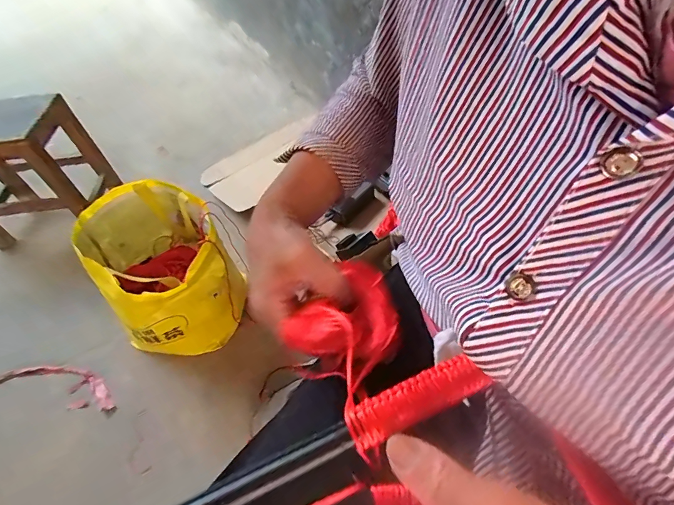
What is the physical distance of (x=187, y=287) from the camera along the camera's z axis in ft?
2.09

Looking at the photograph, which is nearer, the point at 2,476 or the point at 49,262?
the point at 2,476

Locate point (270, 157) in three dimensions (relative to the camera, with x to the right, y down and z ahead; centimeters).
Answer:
(-20.3, -29.0, 120.0)

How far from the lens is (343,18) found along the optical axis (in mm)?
868

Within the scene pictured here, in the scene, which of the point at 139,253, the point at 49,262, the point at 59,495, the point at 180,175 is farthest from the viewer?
the point at 180,175

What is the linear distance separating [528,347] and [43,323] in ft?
4.24

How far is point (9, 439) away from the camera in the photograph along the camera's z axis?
713mm

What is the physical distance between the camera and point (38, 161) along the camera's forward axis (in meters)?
0.86

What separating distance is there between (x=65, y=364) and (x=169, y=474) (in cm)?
33.2

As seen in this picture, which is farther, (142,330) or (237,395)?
(237,395)

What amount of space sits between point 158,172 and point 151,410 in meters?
0.76

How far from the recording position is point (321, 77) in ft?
3.69

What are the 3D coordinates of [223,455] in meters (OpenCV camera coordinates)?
(-0.192, 0.348, 0.674)

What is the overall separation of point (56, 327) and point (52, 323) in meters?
0.01

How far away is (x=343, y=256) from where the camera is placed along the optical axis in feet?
2.71

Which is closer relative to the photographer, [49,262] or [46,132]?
[46,132]

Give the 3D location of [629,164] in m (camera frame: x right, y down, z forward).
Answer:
(0.122, -0.037, 0.158)

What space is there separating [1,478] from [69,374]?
18.4cm

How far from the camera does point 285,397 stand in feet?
2.25

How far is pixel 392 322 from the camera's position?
0.30 m

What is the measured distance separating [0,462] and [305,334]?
733 millimetres

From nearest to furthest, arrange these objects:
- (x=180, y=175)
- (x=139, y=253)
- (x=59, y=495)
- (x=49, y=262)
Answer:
(x=59, y=495) < (x=139, y=253) < (x=49, y=262) < (x=180, y=175)

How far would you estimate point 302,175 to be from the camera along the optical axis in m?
0.38
